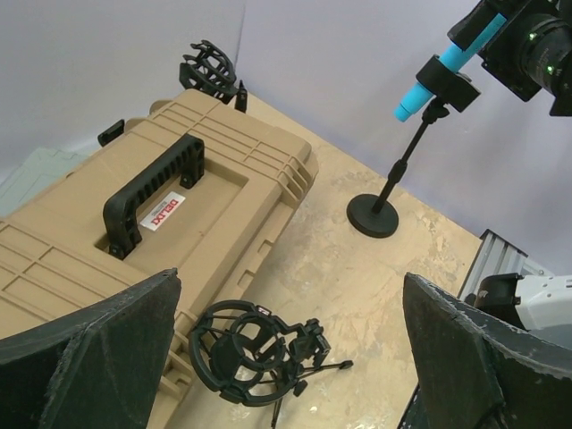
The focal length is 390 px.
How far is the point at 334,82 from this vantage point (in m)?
0.88

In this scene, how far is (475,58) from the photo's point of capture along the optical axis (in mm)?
679

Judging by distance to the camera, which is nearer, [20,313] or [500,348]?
[500,348]

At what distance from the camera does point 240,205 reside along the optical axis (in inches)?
17.47

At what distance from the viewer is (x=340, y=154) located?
91.7 cm

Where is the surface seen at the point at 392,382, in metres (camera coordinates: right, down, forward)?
(0.162, 0.254, 0.567)

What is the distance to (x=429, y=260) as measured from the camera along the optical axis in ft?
2.45

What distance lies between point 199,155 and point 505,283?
18.25 inches

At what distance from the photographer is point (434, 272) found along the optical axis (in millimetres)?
729

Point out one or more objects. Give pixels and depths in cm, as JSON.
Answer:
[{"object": "stand", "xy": [373, 216], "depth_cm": 77.2}]

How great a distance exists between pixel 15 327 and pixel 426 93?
0.55m

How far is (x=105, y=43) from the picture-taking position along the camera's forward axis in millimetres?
687

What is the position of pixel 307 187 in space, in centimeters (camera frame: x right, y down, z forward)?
(3.2, -3.8, 53.7)

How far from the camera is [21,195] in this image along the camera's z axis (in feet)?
1.97

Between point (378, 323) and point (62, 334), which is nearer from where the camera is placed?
point (62, 334)

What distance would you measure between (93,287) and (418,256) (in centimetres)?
59.1

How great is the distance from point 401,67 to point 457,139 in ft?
0.61

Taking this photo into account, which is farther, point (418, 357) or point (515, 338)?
point (418, 357)
